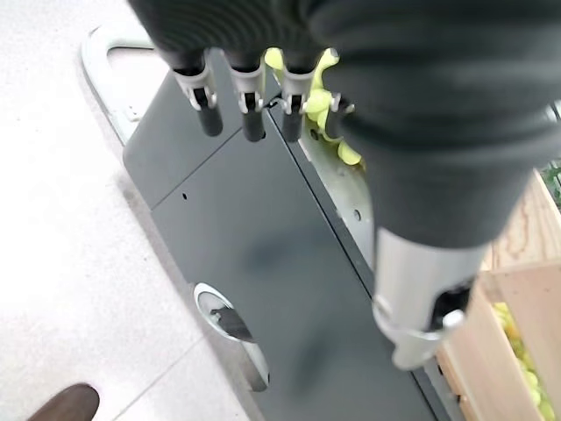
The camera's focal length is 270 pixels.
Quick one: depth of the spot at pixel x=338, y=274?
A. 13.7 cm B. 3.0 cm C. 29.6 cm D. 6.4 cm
C
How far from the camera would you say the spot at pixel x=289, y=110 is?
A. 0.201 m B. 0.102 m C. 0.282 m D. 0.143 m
D
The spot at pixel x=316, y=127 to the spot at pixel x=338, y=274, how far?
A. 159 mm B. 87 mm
A
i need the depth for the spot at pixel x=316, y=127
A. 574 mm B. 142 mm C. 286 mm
C
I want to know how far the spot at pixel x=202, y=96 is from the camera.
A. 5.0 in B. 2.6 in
A
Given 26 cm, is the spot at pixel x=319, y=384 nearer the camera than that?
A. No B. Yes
A
